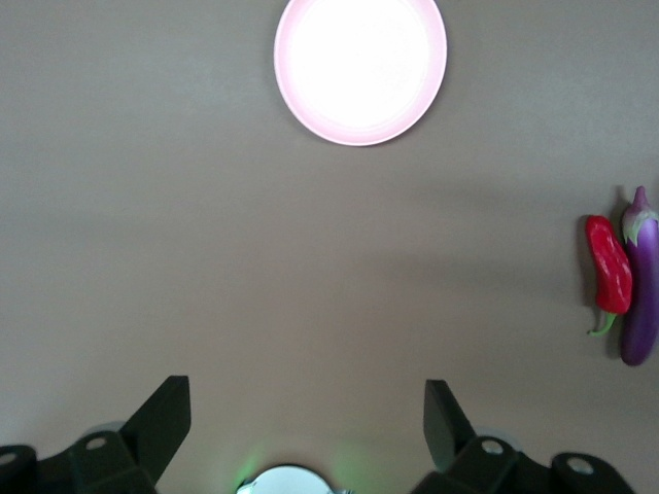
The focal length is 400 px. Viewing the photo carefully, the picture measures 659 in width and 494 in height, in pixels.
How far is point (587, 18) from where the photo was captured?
1.501 ft

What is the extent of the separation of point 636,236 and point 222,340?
0.580m

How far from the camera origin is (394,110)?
48.8cm

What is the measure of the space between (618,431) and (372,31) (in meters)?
0.681

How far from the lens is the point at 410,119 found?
1.583 feet

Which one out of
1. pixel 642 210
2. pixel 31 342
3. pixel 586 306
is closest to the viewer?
pixel 642 210

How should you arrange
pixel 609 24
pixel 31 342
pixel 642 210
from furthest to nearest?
pixel 31 342 → pixel 642 210 → pixel 609 24

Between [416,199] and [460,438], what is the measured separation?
0.437 m

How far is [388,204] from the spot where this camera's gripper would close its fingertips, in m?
0.398

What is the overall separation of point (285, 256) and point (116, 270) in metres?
0.254

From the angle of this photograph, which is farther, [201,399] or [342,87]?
[201,399]

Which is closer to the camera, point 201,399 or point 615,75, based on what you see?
point 615,75

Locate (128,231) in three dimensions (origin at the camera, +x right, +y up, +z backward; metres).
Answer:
(-0.291, 0.029, -0.566)

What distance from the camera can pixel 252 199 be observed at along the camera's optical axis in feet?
1.777

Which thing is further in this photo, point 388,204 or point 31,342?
point 31,342

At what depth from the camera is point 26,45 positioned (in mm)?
503

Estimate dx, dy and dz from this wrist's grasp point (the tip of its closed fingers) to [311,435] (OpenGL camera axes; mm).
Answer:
(-24, -238, -483)

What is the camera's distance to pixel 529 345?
22.79 inches

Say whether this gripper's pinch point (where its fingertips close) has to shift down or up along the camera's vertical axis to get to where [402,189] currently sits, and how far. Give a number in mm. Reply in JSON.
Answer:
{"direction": "up", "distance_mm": 143}

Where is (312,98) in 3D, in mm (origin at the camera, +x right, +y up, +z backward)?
(-25, 188, -488)

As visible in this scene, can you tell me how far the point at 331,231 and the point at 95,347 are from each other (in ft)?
1.380

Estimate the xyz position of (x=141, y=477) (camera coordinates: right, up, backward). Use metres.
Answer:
(-0.041, -0.048, -0.084)

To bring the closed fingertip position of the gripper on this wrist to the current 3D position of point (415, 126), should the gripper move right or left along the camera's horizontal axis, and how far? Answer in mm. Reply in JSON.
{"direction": "right", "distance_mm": 114}

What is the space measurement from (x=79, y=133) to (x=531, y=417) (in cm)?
77.3

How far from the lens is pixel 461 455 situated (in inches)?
4.06

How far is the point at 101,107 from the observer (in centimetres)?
51.9

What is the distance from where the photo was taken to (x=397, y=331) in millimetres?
585
